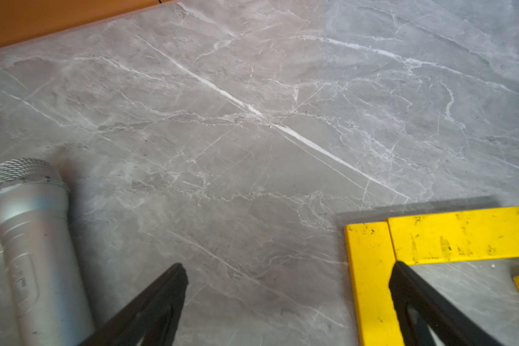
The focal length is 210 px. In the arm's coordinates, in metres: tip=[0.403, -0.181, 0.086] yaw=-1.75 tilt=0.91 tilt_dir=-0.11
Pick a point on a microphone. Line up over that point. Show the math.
Microphone: at (54, 319)
Where the gripper would land: (298, 267)
Offset right in the picture ≈ -0.160 m
Offset up in the picture ≈ -0.027 m
Picture right, in the arm's axes = (cos(yaw), sin(yaw)) = (cos(-1.75), sin(-1.75)) = (-0.178, -0.984)
Picture up, in the arm's axes = (-sin(yaw), cos(yaw)) = (0.984, -0.178)
Move = offset right × picture right + offset up × picture up = -0.160 × (-0.178, -0.984) + (-0.027) × (0.984, -0.178) = (0.002, 0.162) m
Goal = tip + move = (0.403, -0.181) + (0.002, 0.162) = (0.405, -0.019) m
Distance to move = √(0.002² + 0.162²) = 0.162 m
Lined up to begin with (within 0.02 m)? 0.162 ≥ 0.02, so no
